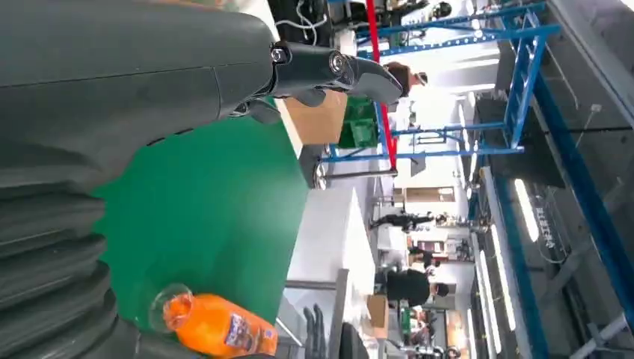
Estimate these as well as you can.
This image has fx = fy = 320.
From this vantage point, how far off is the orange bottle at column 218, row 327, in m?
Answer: 0.473 metres
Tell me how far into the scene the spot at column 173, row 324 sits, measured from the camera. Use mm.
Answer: 444 millimetres
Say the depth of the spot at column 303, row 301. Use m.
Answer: 1.537 metres
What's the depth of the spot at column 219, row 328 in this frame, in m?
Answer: 0.473 metres
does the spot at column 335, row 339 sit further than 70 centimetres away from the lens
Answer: yep
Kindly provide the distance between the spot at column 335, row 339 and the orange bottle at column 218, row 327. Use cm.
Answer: 88.5 centimetres
